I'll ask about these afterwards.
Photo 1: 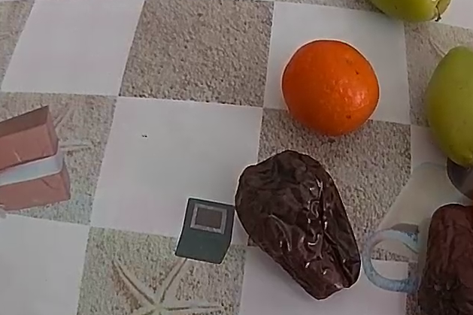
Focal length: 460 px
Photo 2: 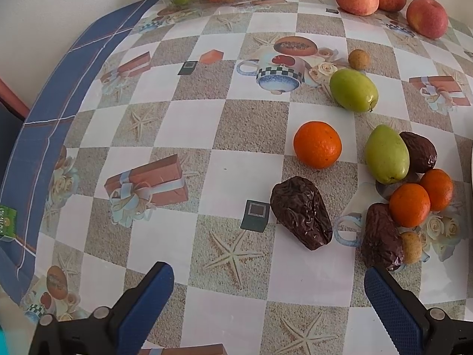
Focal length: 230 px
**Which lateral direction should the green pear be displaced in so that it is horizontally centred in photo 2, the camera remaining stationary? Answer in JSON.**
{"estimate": "left"}

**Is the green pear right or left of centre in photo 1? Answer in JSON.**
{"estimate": "right"}

